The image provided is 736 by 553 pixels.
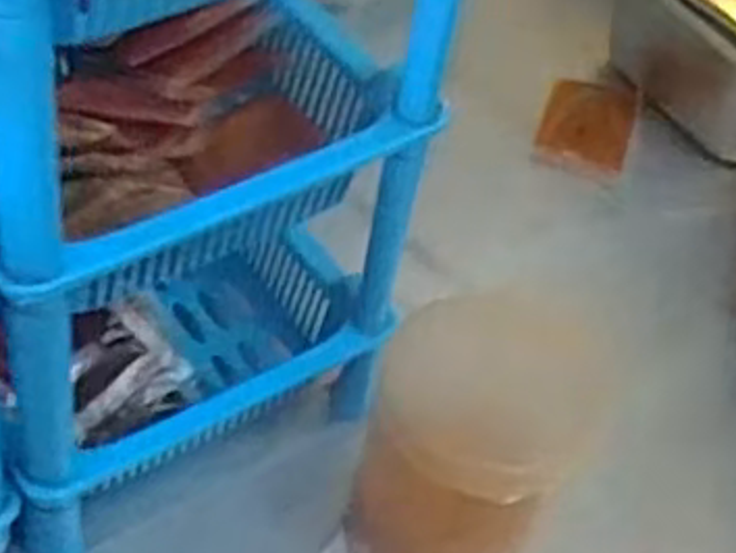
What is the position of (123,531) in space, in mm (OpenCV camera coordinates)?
(-116, 121, 611)

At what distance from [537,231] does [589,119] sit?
0.10 m

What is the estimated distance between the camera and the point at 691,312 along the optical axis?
74.1 cm

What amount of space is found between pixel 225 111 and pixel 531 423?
8.69 inches

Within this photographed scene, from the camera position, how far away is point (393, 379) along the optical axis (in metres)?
0.56

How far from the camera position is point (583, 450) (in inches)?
25.95

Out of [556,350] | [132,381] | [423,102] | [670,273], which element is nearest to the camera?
[423,102]

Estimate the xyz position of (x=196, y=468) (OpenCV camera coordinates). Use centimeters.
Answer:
(-8.5, 9.5, 64.1)

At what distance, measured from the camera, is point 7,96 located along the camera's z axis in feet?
1.28

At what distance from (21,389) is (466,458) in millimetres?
185

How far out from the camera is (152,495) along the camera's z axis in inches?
24.64

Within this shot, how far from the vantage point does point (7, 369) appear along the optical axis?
1.606ft

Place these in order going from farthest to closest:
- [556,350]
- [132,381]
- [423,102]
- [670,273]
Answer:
[670,273] > [556,350] > [132,381] > [423,102]

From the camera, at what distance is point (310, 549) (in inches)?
24.30

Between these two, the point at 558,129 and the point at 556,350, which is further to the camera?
the point at 558,129

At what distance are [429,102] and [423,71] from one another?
13 mm

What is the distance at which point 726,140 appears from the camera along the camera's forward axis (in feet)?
2.68

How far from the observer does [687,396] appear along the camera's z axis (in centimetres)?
69.4

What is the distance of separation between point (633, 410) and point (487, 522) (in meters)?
0.15

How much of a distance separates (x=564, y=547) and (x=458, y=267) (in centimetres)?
17.8

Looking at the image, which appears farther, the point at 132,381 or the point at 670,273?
the point at 670,273

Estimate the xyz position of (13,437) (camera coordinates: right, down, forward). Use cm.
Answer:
(-14.3, 6.5, 51.6)
